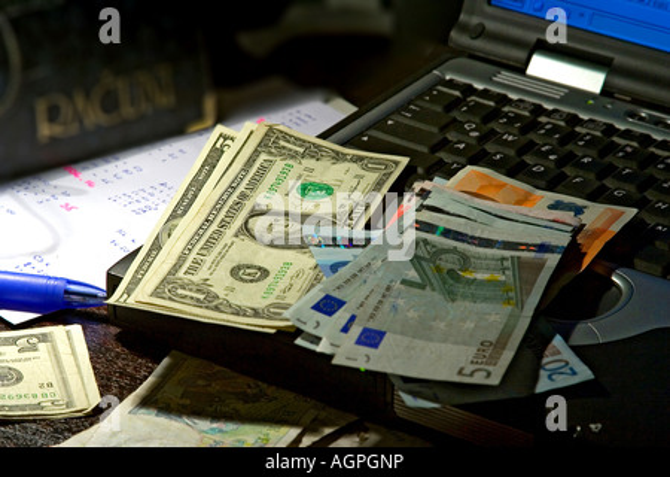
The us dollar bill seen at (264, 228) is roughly 0.06 m across.
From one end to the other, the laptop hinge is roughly 0.04 m.
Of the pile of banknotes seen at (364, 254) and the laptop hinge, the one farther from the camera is the laptop hinge.
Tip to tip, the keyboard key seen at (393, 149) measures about 0.04 m.
